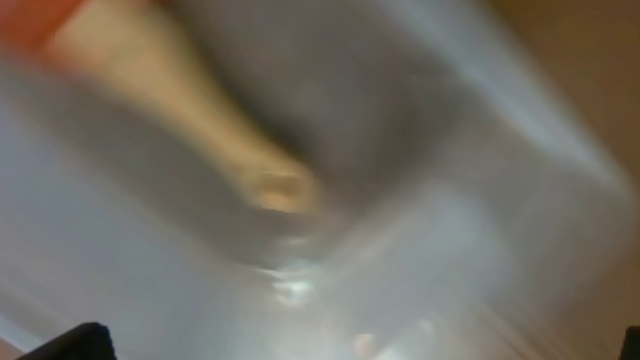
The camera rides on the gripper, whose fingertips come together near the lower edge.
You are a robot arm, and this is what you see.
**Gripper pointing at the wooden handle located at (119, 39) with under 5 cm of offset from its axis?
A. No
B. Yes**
A

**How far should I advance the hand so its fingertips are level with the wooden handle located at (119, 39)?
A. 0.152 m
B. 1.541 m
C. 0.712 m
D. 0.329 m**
A

